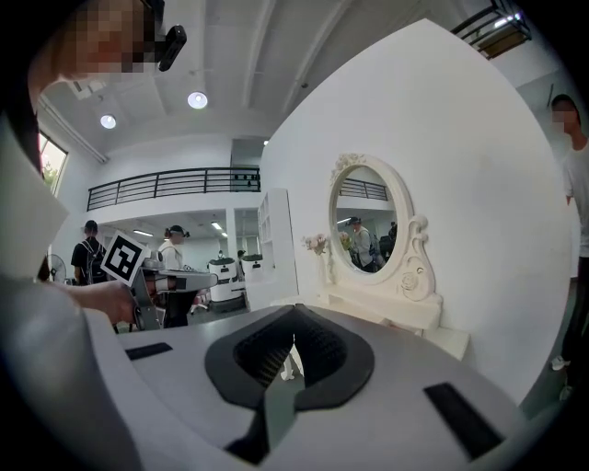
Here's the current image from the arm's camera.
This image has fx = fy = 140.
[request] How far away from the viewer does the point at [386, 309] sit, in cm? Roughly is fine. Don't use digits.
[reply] forty-three centimetres
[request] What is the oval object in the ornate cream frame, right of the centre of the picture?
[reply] It is a mirror.
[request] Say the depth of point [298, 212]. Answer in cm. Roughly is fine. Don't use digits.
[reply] one hundred forty-two centimetres
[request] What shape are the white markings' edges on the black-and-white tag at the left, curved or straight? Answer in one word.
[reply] Straight
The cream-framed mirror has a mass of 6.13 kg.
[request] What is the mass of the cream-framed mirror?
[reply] The cream-framed mirror has a mass of 6.13 kg.
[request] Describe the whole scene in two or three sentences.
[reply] A gripper is seen up close in a large white indoor space, with a cream vanity and its ornate oval mirror against a white wall. Several people stand around the room, and a person on the left has a hand near a device bearing a black-and-white square tag. A balcony with a dark railing runs along the back under a white ceiling with round lights.
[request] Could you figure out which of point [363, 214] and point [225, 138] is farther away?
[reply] point [225, 138]
